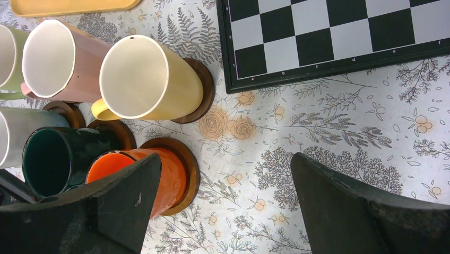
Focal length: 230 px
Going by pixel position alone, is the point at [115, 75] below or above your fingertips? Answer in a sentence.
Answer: The point at [115, 75] appears above the fingertips in the image.
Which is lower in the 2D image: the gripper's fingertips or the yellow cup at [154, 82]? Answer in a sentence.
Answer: The gripper's fingertips are lower in the 2D image.
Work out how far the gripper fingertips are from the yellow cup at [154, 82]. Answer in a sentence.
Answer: The distance from the fingertips to the yellow cup at [154, 82] is 165 mm.
